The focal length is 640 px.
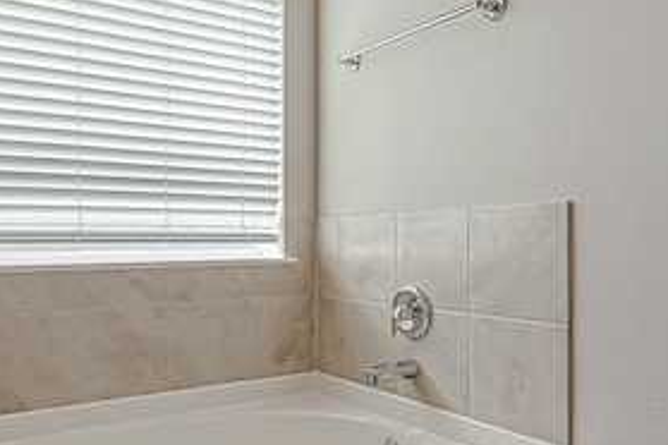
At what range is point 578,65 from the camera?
1542 millimetres

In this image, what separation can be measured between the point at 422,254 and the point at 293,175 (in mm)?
662

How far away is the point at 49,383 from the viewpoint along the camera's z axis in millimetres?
1812

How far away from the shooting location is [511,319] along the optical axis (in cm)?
168

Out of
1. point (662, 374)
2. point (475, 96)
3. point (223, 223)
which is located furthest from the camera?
point (223, 223)

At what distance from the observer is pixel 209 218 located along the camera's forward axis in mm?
2198

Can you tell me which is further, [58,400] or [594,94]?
[58,400]

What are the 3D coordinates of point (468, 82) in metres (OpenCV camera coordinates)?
(0.36, -0.38, 1.81)

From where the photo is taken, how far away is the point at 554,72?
5.23 feet

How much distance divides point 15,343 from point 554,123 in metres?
1.56

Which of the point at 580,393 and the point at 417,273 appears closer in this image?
the point at 580,393

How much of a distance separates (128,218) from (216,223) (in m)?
0.31

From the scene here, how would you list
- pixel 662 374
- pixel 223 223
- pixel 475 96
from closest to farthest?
1. pixel 662 374
2. pixel 475 96
3. pixel 223 223

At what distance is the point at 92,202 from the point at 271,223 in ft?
2.15

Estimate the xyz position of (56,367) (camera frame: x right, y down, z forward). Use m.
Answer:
(-0.82, 0.43, 1.82)

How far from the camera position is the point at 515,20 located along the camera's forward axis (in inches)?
66.5

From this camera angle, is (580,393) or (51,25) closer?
(580,393)

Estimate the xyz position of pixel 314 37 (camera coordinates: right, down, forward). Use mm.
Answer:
(-79, -682, 2419)

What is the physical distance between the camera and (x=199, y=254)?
7.13 ft

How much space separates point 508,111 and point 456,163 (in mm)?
212

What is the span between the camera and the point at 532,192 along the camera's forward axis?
164 centimetres

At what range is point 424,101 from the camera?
6.36 feet

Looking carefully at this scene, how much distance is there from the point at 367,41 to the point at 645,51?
96cm
